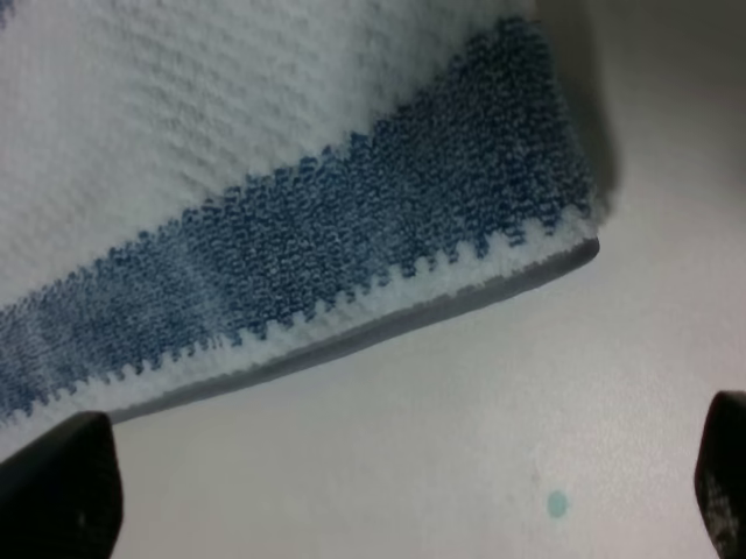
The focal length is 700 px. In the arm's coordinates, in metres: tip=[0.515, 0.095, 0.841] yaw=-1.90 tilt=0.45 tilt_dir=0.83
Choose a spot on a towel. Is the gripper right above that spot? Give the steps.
Towel: pixel (293, 198)
Where the gripper would land: (519, 317)
Offset right in the picture ≈ -0.068 m
Offset up in the picture ≈ 0.034 m
Picture right, in the arm's axes = (cos(yaw), sin(yaw)) = (cos(-1.90), sin(-1.90)) = (-0.323, -0.946)
Picture up, in the arm's axes = (-sin(yaw), cos(yaw)) = (0.946, -0.323)
Move = offset right × picture right + offset up × picture up = -0.068 × (-0.323, -0.946) + 0.034 × (0.946, -0.323) = (0.054, 0.053) m
Goal = tip + move = (0.515, 0.095) + (0.054, 0.053) = (0.569, 0.148) m
Length of the move = √(0.054² + 0.053²) = 0.076 m
Lined up (within 0.02 m)? 0.076 ≥ 0.02, so no
